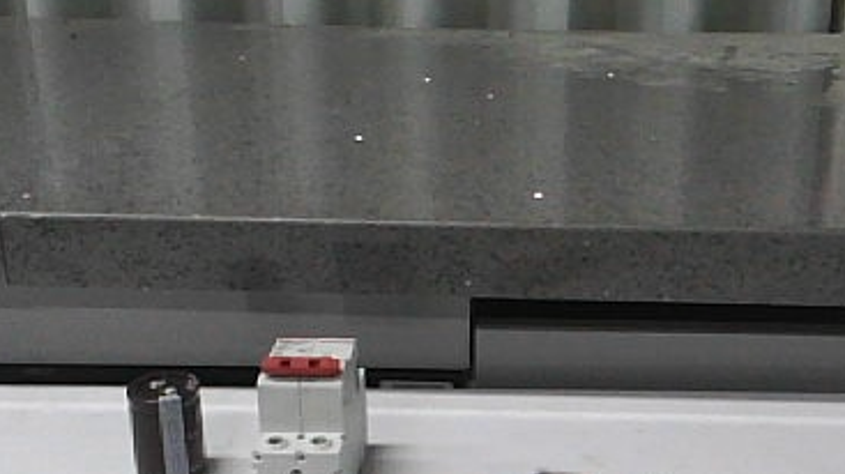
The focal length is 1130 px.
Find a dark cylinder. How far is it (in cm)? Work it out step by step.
Location: (162, 396)
Edges: (132, 434), (201, 429)
Apparent size = √((201 - 132)² + (434 - 429)²) = 69 px
Real size ≈ 2.8 cm
Depth = focal length × real size / apparent size = 1130 × 2.8 / 69 = 45.9 cm
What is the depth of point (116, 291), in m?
0.574
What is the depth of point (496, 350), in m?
0.576
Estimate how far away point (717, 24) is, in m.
1.119
